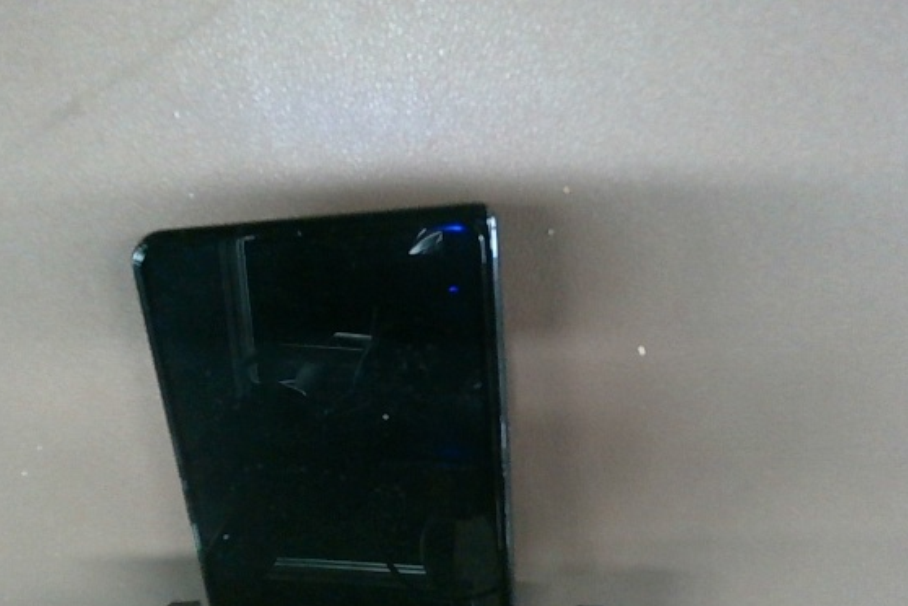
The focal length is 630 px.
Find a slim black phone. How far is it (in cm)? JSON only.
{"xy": [326, 349], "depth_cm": 12.6}
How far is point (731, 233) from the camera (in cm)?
12.4
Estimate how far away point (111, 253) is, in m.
0.13
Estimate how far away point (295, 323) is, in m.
0.12
